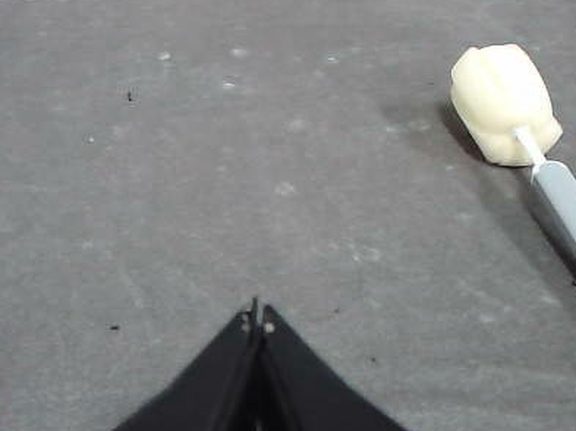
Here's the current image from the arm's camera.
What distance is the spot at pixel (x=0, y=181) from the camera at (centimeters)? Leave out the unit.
39.9
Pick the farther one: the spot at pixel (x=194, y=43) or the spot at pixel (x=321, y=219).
spot at pixel (x=194, y=43)
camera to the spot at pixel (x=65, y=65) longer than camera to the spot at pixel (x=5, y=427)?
yes
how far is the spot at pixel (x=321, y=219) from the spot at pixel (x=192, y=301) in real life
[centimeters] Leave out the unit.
9.5
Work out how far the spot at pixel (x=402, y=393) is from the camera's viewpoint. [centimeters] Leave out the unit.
27.2
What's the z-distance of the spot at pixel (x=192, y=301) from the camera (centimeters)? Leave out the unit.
31.4
